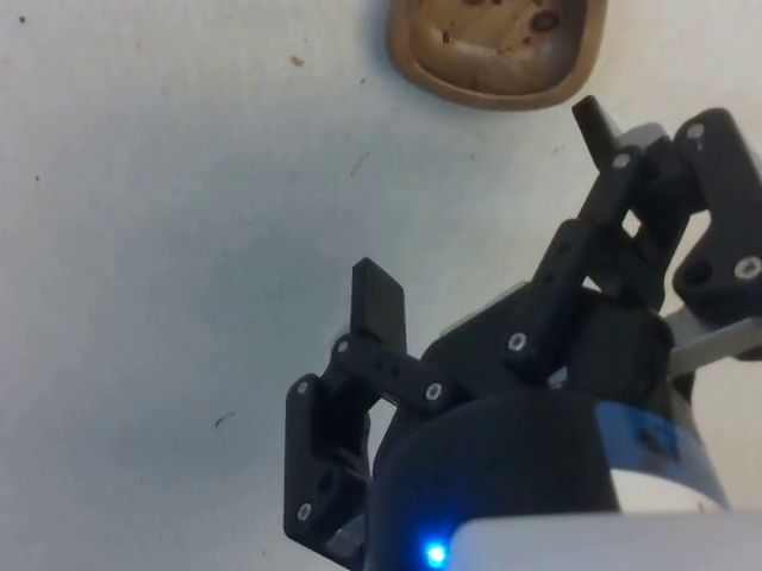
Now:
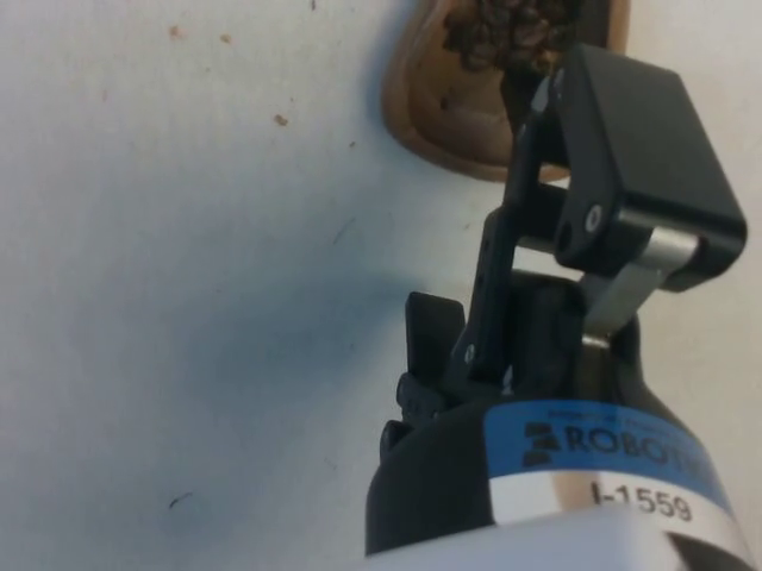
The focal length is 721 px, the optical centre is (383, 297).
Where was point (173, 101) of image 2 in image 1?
[199, 47]
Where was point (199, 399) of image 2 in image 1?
[236, 325]
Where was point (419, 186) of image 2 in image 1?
[426, 118]
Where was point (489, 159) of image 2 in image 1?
[490, 90]
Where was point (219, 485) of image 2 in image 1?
[258, 406]
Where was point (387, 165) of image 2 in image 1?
[396, 100]
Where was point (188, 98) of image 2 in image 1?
[213, 43]
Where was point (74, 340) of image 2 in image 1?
[123, 273]
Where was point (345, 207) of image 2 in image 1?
[359, 141]
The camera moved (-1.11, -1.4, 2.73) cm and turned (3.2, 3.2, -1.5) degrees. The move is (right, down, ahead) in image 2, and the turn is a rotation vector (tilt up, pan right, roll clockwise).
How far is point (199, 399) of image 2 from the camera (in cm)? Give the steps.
Same point in image 1: (236, 325)
Lens distortion: small
With the camera's turn undone = (236, 325) rotated by (-3.2, -3.2, 1.5) degrees = (192, 362)
Parallax in y = 362 - 399 = -37 px
Pixels from centre = 362 - 297 = 65 px
Depth = (focal length · move down - pixels from centre · move ahead) / parallax = (721 · (-1.4) - 65 · 2.73) / (-37) = (-1009.4 - 177.45) / (-37) = -1186.85 / (-37) = 32.1 cm
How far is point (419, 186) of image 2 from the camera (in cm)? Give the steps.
Same point in image 1: (426, 118)
Lens distortion: small
With the camera's turn undone = (426, 118) rotated by (-3.2, -3.2, 1.5) degrees = (389, 161)
Parallax in x = 389 - 419 = -30 px
Pixels from centre = 389 - 383 = 6 px
Depth = (focal length · move right - pixels from centre · move ahead) / parallax = (721 · (-1.11) - 6 · 2.73) / (-30) = (-800.31 - 16.38) / (-30) = -816.69 / (-30) = 27.2 cm
